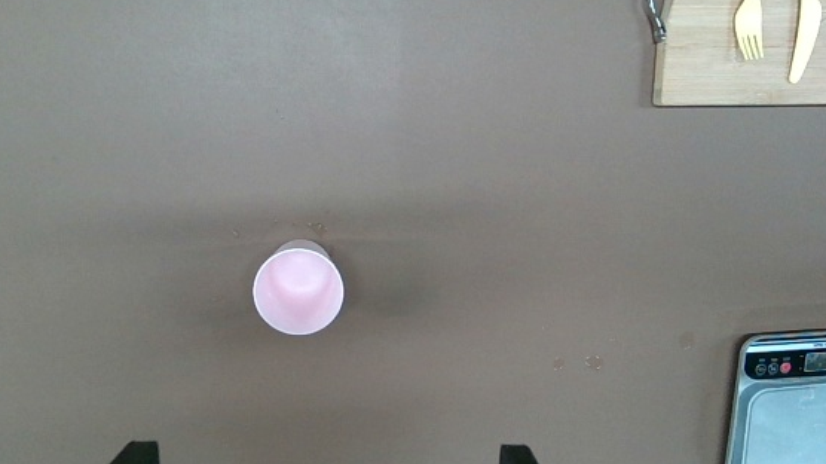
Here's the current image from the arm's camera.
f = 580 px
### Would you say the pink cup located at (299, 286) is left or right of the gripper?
Left.

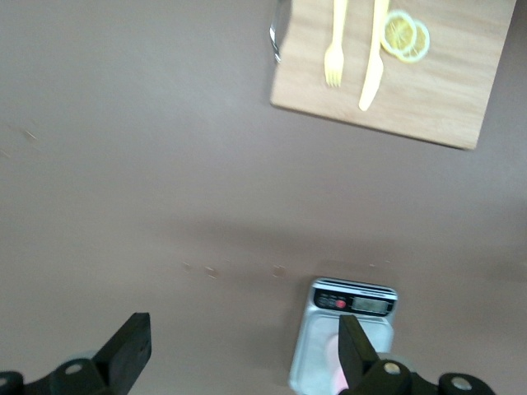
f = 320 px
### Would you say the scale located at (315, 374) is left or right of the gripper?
Right.

